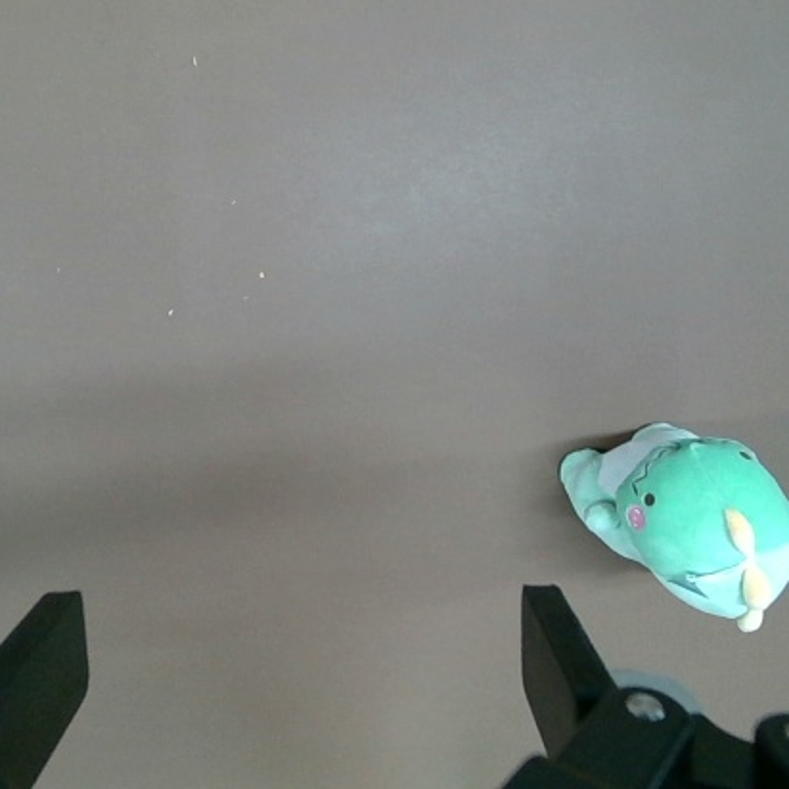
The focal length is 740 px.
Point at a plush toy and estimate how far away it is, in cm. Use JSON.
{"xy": [682, 502], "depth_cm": 45.3}
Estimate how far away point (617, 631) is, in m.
0.637
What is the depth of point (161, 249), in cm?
60.5
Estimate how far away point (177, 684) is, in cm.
64.1
